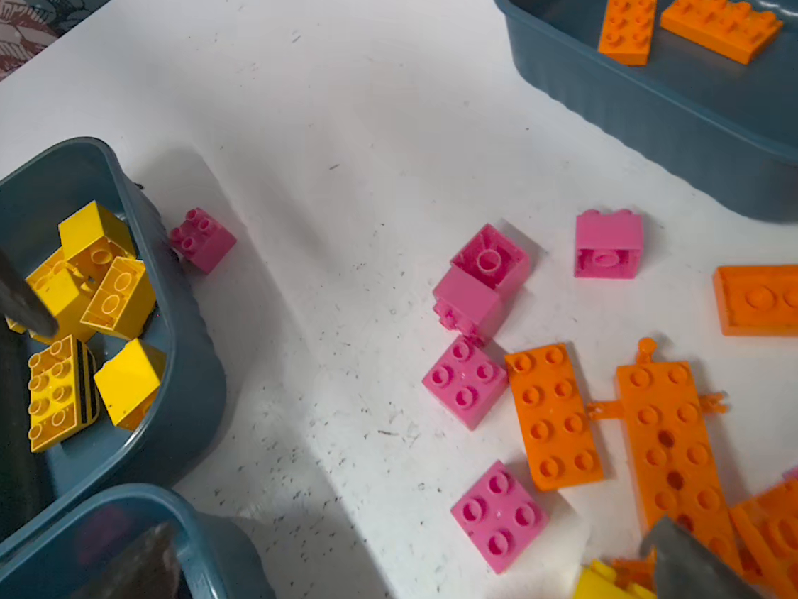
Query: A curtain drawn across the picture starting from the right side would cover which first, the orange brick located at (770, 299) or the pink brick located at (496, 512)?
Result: the orange brick
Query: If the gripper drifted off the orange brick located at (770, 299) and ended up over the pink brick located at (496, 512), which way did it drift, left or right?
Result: left
